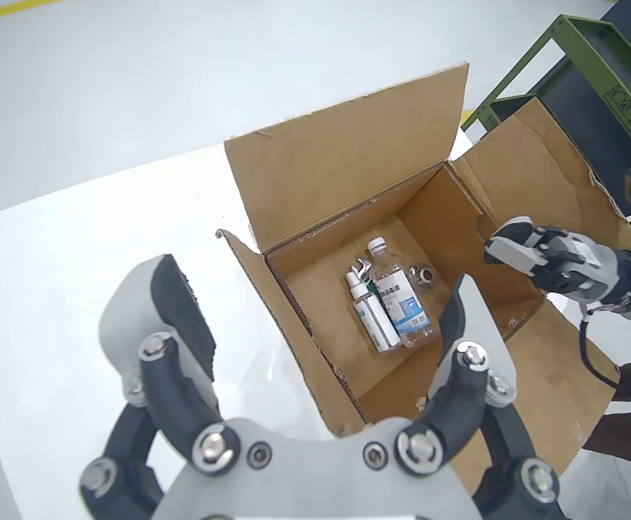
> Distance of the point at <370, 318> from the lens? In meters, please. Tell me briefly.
Somewhere near 0.424 m.
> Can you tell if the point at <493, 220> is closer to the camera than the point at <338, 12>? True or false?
True
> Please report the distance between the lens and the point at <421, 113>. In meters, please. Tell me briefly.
Depth: 0.302 m.
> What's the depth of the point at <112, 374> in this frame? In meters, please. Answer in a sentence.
It's roughly 0.359 m from the lens.
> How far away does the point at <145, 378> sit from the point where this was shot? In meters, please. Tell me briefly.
0.067 m or so.
